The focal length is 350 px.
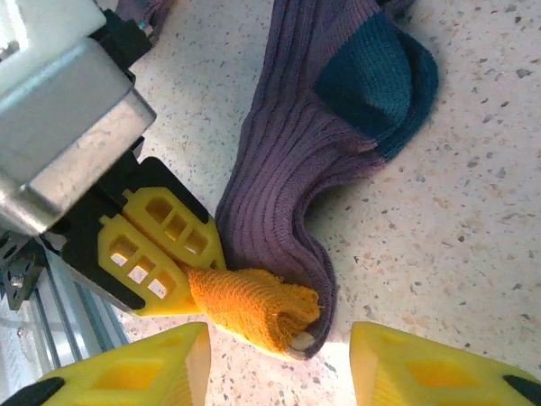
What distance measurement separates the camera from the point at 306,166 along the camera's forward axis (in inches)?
5.75

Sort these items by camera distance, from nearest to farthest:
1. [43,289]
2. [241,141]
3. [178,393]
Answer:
[178,393], [241,141], [43,289]

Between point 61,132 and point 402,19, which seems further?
point 402,19

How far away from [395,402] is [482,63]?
12.5 centimetres

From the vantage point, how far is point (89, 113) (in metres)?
0.078

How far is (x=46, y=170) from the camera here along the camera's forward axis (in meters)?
0.072

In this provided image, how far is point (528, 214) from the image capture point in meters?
0.112

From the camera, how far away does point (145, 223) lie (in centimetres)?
14.3

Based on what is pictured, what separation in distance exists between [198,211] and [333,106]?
0.077 metres

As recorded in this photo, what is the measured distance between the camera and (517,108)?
12.0 cm

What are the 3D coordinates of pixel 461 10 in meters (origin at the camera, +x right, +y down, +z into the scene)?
(0.076, -0.077, 0.139)

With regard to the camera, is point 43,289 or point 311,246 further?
point 43,289

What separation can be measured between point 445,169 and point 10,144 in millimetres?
132

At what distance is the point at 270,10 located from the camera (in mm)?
213

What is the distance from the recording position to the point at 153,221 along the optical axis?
146 mm

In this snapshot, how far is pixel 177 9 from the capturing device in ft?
0.933

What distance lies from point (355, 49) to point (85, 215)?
0.411ft

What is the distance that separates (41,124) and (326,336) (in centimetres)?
12.5

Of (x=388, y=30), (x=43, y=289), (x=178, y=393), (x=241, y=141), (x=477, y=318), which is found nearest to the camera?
(x=178, y=393)

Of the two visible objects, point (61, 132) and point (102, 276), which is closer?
point (61, 132)

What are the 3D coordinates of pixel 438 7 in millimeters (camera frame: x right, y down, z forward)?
(70, -81, 146)

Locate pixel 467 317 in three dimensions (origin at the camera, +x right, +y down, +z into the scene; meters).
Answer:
(0.066, 0.038, 0.116)

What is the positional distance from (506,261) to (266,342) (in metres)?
0.084
